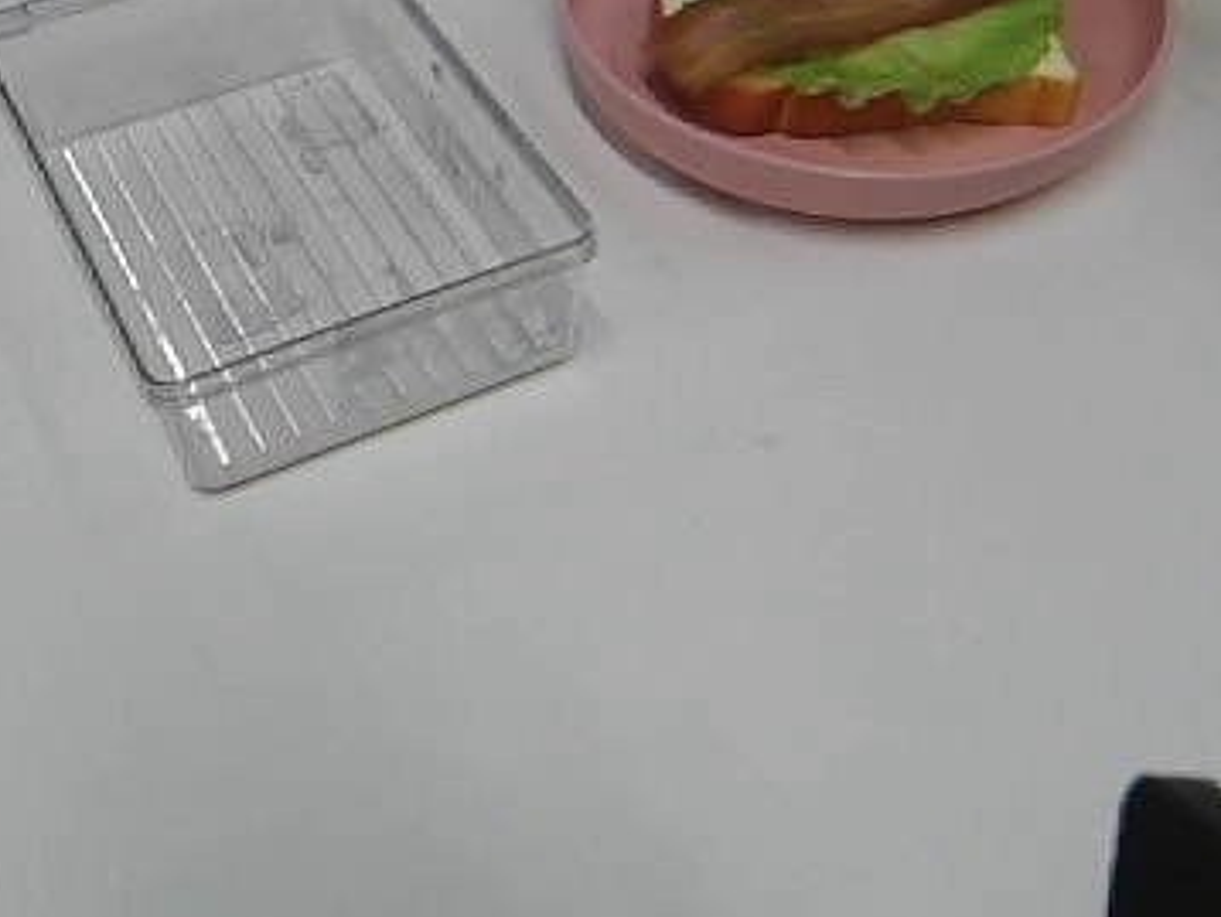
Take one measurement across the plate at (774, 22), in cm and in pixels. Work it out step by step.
Actual size ≈ 20.3 cm
Opposite edges: (561, 22), (1168, 22)
Size in the image = 1168 − 561 = 607 px
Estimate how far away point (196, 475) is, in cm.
46.9
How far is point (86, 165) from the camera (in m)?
0.569
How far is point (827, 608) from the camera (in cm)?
43.9
